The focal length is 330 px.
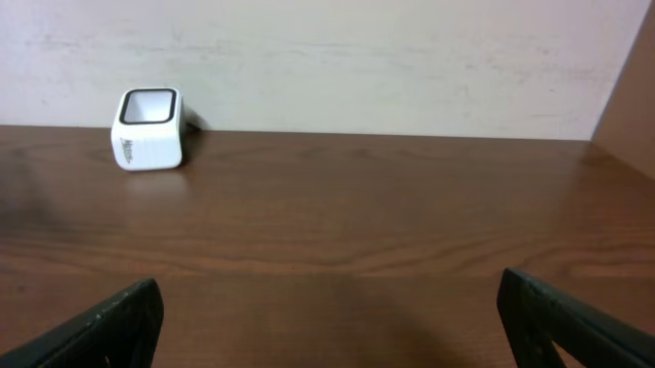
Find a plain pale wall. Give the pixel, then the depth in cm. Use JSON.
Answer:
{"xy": [358, 62], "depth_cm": 55.3}

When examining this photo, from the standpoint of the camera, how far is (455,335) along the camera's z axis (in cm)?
26.7

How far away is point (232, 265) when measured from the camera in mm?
325

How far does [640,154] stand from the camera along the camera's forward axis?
53.2 cm

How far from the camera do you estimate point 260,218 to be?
39.1 centimetres

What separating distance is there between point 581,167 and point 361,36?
416mm

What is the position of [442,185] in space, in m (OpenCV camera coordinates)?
(0.167, 0.004, 0.468)

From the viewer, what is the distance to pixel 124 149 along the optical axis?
0.451 meters

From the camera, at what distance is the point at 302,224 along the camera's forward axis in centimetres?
38.2

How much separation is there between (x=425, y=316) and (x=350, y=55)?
0.421 meters

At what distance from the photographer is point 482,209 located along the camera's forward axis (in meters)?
0.422

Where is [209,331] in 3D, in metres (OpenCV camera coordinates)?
(-0.091, 0.118, 0.262)

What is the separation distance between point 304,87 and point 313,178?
189 mm

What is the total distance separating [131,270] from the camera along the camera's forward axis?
0.314 metres

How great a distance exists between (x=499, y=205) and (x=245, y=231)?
1.060 feet

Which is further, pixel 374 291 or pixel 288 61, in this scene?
pixel 288 61

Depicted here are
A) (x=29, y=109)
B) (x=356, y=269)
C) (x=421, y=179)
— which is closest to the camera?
(x=356, y=269)

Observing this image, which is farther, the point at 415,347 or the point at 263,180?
the point at 263,180
